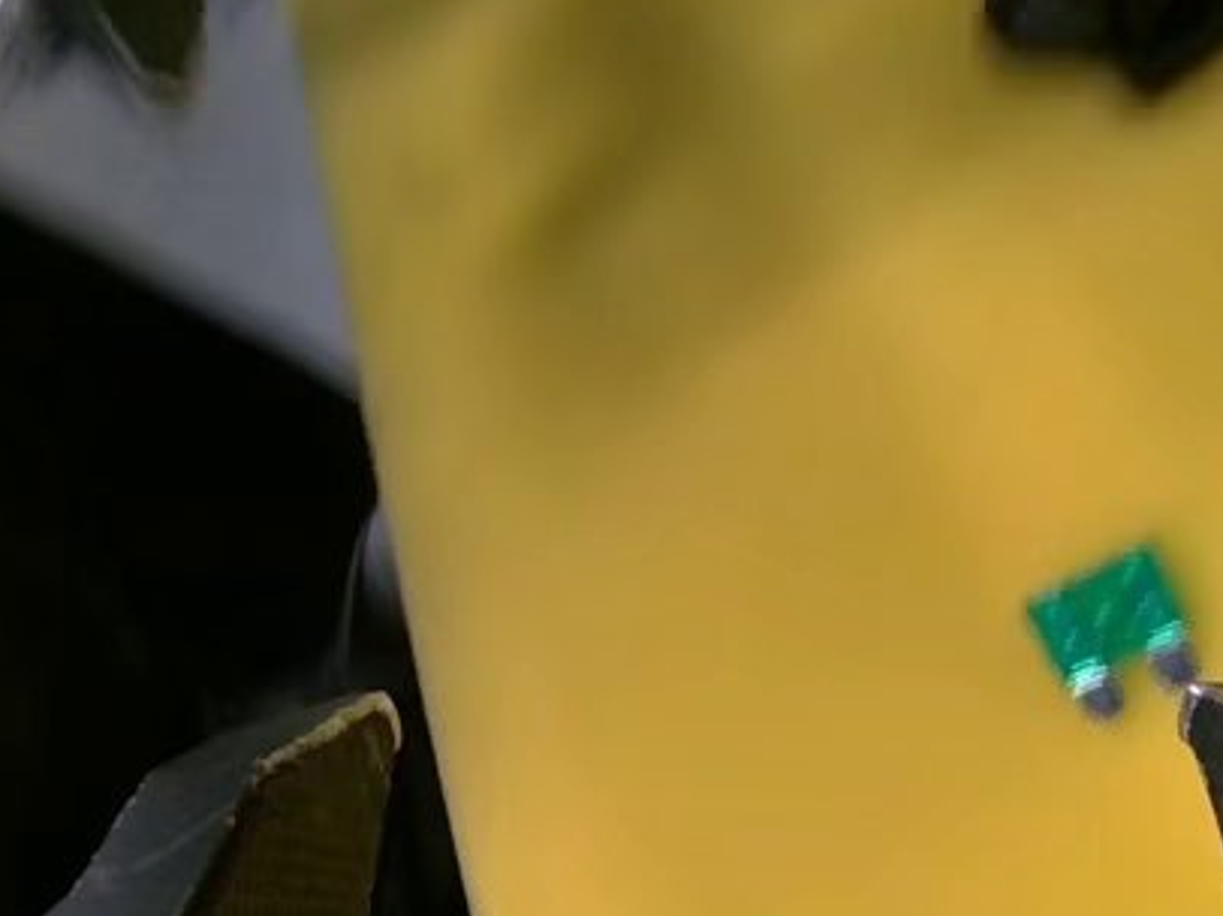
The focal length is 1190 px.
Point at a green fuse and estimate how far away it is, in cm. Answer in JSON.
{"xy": [1116, 616], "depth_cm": 14.8}
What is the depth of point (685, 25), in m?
0.226
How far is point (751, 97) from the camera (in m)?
0.211
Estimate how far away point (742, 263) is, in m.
0.202
